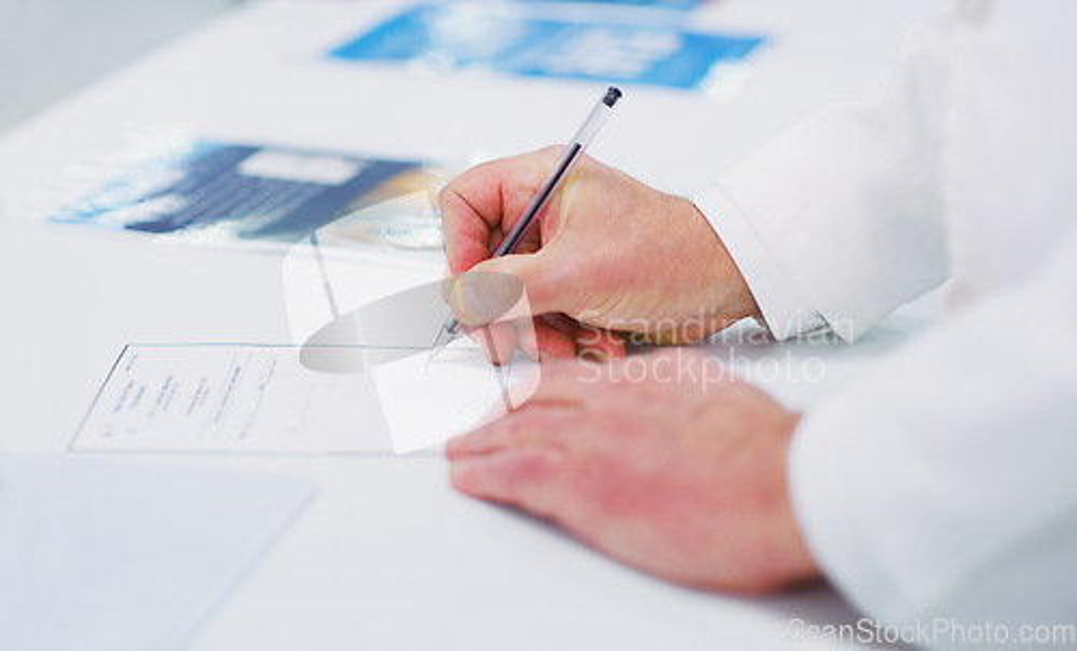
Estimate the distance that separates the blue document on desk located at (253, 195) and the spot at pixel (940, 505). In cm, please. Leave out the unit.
47.6
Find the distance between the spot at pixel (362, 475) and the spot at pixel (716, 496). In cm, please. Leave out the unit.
15.2
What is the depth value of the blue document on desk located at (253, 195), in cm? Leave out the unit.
94.3
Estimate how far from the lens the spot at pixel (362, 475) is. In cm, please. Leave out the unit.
69.3
